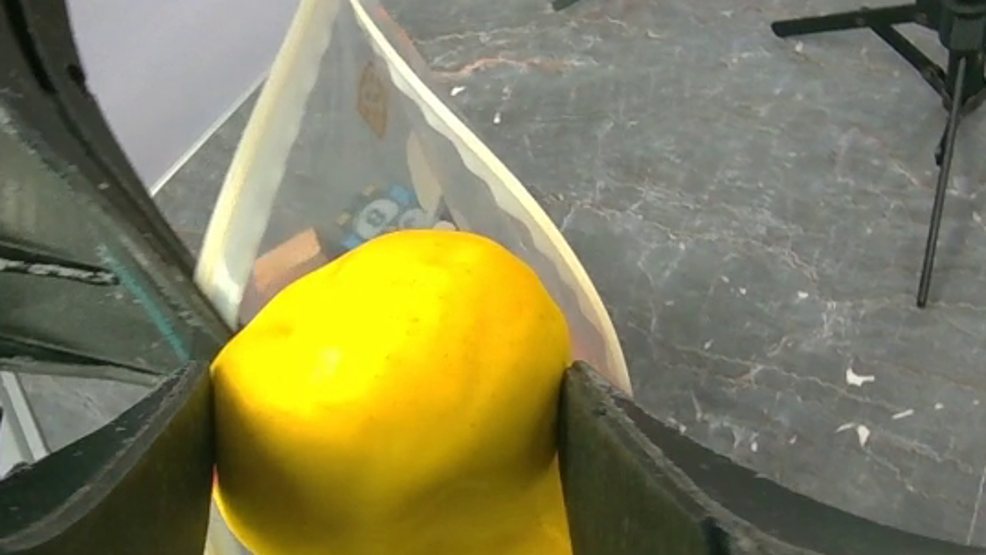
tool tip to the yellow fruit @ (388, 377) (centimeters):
2.2
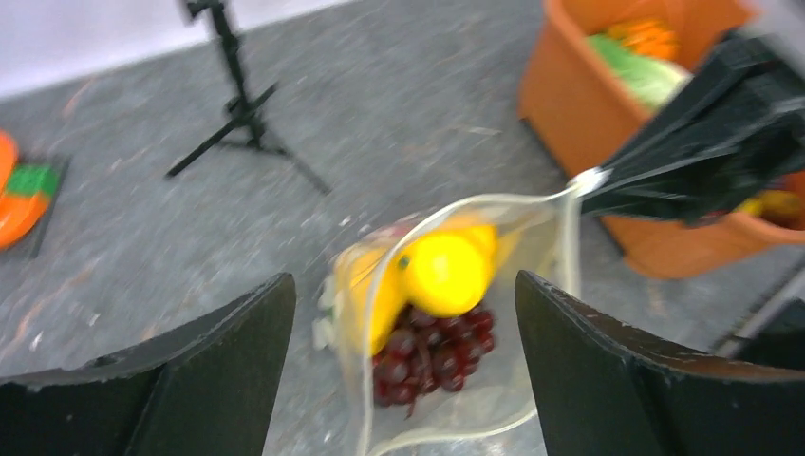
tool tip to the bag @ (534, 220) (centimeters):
14.1
